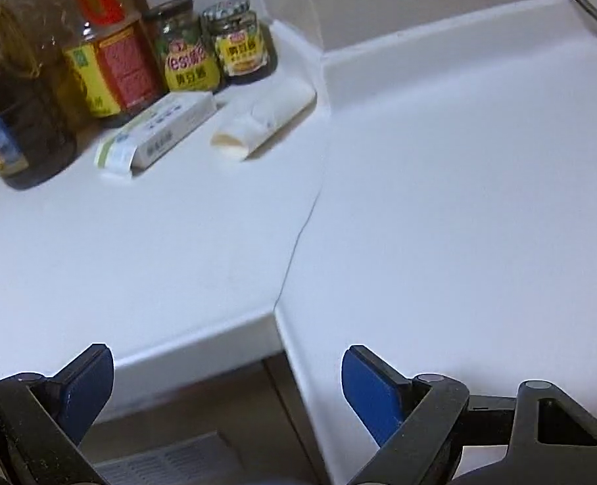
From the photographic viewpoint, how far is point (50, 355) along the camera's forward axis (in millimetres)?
306

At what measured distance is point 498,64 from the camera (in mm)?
473

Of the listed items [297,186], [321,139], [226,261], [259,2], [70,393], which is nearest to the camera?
[70,393]

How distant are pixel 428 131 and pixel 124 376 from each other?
12.11 inches

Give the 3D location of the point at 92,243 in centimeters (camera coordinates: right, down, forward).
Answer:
(-17.8, 0.1, 40.1)

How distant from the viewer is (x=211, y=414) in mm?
377

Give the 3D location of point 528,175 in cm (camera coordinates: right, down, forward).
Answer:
(17.2, -4.8, 33.3)

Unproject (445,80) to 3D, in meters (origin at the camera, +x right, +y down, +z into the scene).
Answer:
(0.153, -0.162, 0.467)

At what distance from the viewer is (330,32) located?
1.405 feet

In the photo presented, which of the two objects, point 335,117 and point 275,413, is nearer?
point 275,413

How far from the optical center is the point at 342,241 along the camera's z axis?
329mm

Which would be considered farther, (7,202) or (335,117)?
(7,202)

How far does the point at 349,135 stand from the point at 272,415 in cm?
25.1

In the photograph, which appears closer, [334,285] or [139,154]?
[334,285]

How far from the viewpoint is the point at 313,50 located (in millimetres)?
456

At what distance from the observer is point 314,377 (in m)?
0.252

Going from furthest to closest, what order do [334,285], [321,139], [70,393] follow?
[321,139]
[334,285]
[70,393]

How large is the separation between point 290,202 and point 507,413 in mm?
303

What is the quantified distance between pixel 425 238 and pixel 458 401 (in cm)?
23.2

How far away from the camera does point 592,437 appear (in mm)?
70

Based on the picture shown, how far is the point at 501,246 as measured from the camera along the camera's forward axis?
0.291m

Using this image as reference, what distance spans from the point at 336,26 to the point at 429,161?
0.161 m

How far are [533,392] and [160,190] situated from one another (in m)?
0.401
